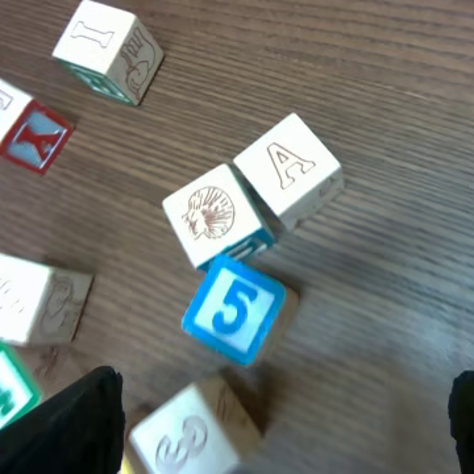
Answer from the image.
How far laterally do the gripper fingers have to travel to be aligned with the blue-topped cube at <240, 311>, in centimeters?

left: 2.0 centimetres

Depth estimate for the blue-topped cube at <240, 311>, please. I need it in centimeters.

15.1 centimetres

